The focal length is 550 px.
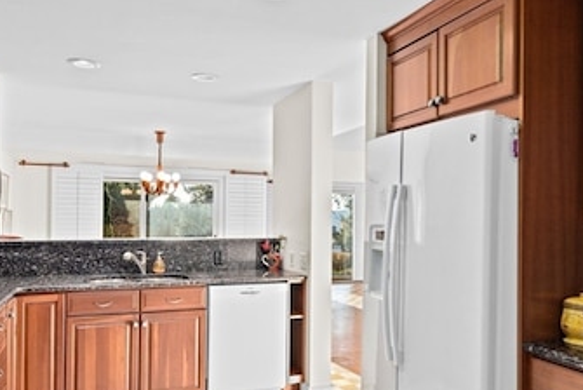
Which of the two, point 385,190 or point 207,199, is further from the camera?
point 207,199

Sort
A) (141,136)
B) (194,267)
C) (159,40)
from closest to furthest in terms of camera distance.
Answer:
(159,40) → (194,267) → (141,136)

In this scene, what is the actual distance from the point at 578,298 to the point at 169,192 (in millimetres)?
5582

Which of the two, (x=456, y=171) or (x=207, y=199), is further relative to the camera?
(x=207, y=199)

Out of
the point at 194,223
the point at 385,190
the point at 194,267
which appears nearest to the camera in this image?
the point at 385,190

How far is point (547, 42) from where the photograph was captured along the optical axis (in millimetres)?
2117

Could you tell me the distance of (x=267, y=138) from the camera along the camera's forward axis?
675cm

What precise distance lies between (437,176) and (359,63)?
1.48m

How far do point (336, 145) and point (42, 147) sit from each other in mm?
4007

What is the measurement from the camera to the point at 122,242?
4.17 metres

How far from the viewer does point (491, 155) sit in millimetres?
1986

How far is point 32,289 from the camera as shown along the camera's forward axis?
10.9ft

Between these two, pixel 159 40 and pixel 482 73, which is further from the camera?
pixel 159 40

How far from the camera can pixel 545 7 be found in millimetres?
2113

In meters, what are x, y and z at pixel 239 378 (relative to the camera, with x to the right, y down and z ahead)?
(-0.36, 1.27, 3.80)

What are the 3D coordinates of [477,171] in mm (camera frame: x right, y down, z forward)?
(671, -84, 2002)

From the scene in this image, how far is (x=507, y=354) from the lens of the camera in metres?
2.00

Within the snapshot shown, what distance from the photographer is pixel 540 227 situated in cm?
209

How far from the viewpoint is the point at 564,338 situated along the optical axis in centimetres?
205

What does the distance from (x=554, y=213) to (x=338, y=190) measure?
7.06m

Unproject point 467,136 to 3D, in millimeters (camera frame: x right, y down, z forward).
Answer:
(652, -216, 2062)

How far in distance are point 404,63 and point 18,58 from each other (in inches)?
92.5

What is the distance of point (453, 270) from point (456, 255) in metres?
0.06
